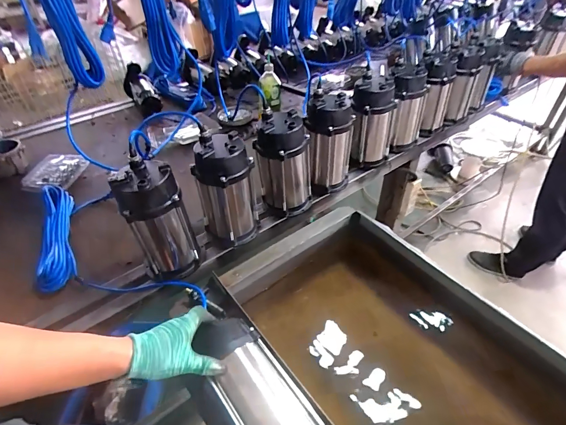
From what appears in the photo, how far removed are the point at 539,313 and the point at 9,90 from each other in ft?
10.51

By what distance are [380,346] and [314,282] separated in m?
0.23

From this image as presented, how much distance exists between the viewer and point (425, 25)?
1.27 m

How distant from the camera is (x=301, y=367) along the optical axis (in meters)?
0.83

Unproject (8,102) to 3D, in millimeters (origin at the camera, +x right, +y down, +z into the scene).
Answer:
(-1776, -707, 2177)

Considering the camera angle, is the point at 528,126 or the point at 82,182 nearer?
the point at 82,182

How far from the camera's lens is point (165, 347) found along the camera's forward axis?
473 mm

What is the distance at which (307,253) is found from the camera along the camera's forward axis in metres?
0.88

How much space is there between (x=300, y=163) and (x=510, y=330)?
1.929 feet

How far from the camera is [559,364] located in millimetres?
654

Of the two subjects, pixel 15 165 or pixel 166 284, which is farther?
pixel 15 165

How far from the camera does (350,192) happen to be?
3.430ft

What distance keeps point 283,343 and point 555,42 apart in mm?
1637

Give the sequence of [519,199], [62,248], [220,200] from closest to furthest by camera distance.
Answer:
[220,200]
[62,248]
[519,199]

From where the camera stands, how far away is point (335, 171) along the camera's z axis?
37.05 inches

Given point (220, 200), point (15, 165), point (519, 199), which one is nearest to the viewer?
point (220, 200)

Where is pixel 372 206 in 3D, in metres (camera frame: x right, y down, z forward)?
(0.558, -0.040, 2.097)

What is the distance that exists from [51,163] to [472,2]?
1803 millimetres

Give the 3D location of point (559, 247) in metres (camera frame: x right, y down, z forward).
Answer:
(1.221, 0.156, 1.484)

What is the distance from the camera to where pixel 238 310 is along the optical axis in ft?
2.31

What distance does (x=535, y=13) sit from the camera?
4.001 ft

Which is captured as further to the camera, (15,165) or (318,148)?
(15,165)

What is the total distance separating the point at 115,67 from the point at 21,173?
1.66 m
